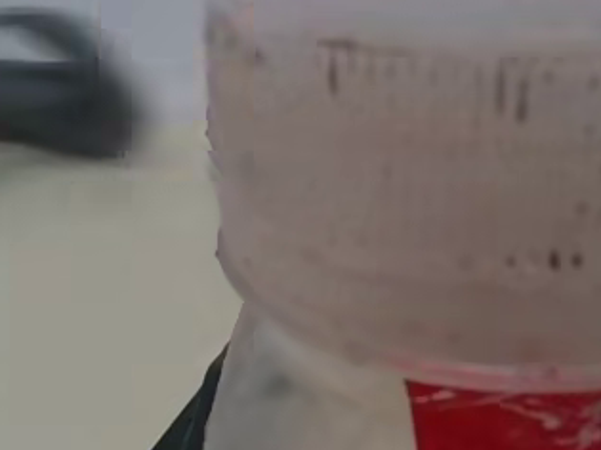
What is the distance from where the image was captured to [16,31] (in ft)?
1.39

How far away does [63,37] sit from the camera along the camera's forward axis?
0.44m

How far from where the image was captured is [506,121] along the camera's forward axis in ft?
0.22

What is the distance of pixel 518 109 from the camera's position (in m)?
0.07

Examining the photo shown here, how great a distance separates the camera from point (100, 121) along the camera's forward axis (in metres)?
0.48
